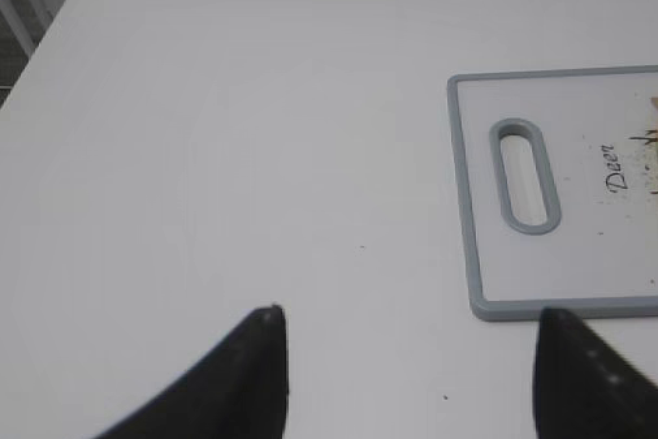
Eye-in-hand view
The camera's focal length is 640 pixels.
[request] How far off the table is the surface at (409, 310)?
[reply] 0.000 m
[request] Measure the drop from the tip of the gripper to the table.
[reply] 0.239 m
